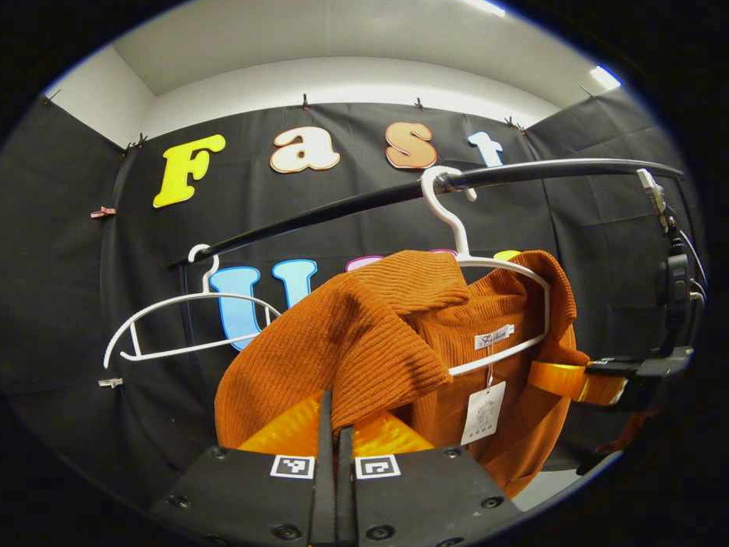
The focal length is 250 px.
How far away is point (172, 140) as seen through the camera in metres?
0.676

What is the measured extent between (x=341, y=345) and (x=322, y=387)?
0.032m

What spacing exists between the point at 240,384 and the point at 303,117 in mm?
1098

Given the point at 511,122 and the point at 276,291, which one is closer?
the point at 276,291

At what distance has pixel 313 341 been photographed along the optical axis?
13.9cm

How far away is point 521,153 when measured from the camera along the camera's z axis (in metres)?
0.950

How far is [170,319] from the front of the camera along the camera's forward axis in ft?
2.000

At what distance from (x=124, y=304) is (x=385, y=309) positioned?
3.073 feet

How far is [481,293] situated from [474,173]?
142mm

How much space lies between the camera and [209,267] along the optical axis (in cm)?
65.5

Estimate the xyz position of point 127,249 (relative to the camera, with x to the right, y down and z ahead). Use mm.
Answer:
(-842, -108, 577)

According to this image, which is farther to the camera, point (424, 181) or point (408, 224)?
point (408, 224)

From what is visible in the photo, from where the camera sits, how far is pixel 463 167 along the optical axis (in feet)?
2.956

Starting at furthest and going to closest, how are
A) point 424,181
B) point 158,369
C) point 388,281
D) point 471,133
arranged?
point 471,133 → point 158,369 → point 424,181 → point 388,281

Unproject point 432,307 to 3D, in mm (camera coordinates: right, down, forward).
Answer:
(41, 23, 142)

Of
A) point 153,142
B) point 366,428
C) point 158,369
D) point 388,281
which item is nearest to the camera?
point 366,428

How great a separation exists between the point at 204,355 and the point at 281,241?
0.481 m

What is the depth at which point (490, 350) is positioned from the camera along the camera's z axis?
21.9cm

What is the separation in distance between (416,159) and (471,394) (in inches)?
36.67

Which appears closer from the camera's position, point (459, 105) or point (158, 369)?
point (158, 369)

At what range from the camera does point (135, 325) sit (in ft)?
1.837

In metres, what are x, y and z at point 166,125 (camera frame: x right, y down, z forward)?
(-1.052, -0.962, 0.780)

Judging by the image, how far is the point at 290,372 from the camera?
0.133 meters
